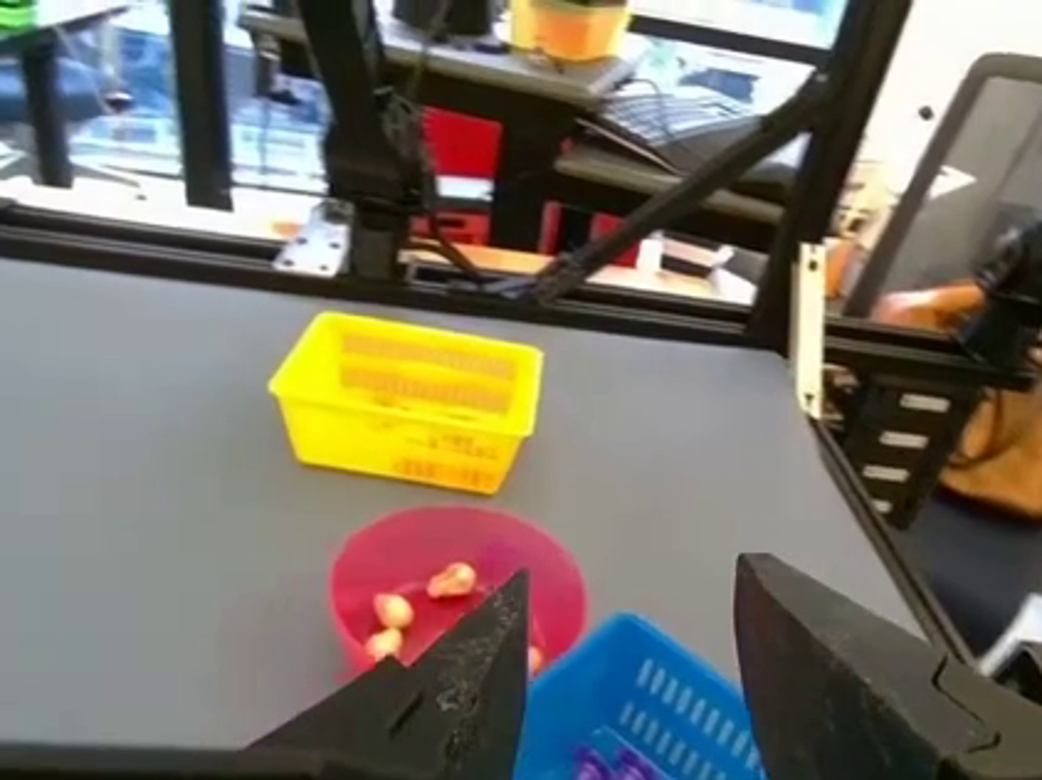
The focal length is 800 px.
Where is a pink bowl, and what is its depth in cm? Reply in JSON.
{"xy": [425, 539], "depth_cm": 42.2}
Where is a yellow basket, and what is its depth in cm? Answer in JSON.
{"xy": [403, 373], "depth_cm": 57.0}
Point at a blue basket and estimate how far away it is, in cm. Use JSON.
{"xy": [628, 692], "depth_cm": 36.1}
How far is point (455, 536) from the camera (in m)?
0.426
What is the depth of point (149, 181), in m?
2.798
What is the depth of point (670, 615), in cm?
45.0
